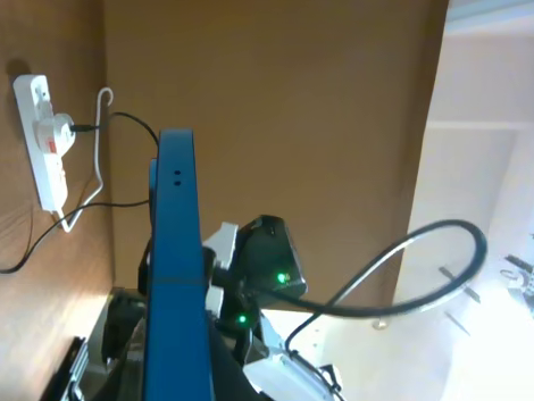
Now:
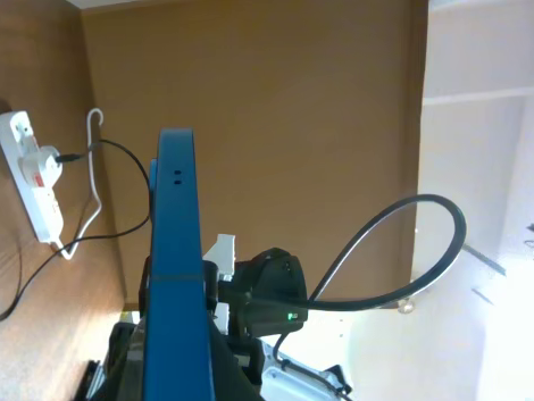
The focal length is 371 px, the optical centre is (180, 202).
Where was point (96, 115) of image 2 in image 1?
[106, 94]
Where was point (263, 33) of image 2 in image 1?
[281, 33]
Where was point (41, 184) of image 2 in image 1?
[53, 150]
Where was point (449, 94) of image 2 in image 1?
[452, 120]
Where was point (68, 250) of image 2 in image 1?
[68, 222]
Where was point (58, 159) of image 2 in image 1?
[72, 128]
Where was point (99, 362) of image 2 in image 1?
[84, 340]
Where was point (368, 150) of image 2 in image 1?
[370, 161]
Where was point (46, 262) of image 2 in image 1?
[47, 231]
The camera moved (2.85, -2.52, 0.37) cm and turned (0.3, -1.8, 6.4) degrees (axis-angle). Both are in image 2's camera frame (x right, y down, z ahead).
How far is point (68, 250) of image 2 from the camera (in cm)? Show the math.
Match in image 1: (68, 222)
Lens distortion: small
With the camera's turn undone = (68, 222) rotated by (-0.3, 1.8, -6.4) degrees = (84, 235)
Disparity in x = 84 - 68 = 16 px
Pixels from centre = 84 - 180 = -96 px
Depth = (focal length * move right - pixels from centre * move ahead) / disparity = (371 * 2.85 - (-96) * 0.37) / 16 = (1057.35 - (-35.52)) / 16 = 1092.87 / 16 = 68.3 cm
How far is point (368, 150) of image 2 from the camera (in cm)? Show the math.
Match in image 1: (370, 161)
Lens distortion: small
With the camera's turn undone = (370, 161) rotated by (-0.3, 1.8, -6.4) degrees = (379, 140)
Disparity in x = 379 - 368 = 11 px
Pixels from centre = 379 - 180 = 199 px
Depth = (focal length * move right - pixels from centre * move ahead) / disparity = (371 * 2.85 - 199 * 0.37) / 11 = (1057.35 - 73.63) / 11 = 983.72 / 11 = 89.4 cm
